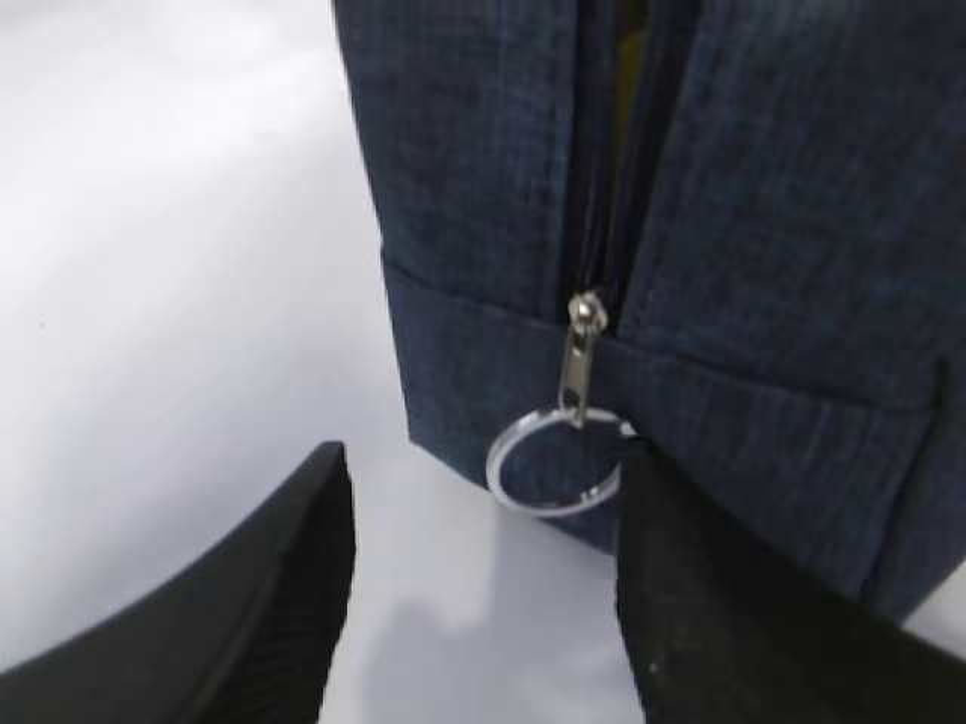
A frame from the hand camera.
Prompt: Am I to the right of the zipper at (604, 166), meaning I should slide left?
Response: no

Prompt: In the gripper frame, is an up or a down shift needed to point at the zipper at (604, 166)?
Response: up

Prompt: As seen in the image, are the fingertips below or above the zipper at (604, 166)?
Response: below

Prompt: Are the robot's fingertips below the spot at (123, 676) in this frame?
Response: no

